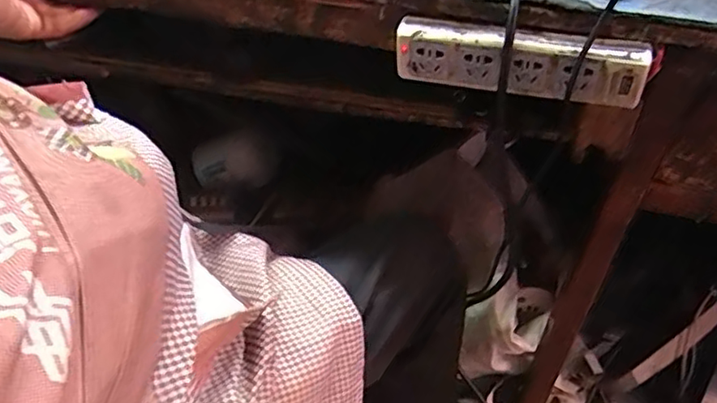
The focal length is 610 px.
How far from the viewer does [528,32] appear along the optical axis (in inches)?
19.51

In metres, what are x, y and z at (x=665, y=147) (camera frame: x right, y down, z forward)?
(0.297, -0.052, 0.559)

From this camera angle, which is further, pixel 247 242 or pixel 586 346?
pixel 586 346

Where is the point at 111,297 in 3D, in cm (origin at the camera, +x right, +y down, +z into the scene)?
(-11.5, 4.5, 29.7)

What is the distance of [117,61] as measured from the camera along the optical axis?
753mm

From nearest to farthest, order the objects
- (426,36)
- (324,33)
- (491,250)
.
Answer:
(426,36)
(324,33)
(491,250)

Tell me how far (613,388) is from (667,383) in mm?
89

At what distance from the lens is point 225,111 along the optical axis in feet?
4.494

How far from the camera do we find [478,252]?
81.8 centimetres

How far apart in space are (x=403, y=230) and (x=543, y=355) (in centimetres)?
33.3

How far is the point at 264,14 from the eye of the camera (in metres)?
0.581

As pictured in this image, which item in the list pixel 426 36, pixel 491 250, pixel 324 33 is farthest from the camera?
pixel 491 250

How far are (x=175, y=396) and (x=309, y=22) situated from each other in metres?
0.355

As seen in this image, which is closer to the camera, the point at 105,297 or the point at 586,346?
the point at 105,297

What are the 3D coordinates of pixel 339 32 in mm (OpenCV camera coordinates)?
(-17, -159, 572)

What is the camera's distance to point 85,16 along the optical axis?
63.4cm

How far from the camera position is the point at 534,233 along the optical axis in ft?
3.138

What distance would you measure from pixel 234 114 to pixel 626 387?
95.5cm

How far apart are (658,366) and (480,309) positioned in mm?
367

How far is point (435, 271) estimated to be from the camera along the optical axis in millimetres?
662

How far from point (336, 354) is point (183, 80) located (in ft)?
1.267

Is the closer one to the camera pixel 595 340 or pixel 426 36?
pixel 426 36

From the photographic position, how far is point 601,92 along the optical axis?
0.495 meters
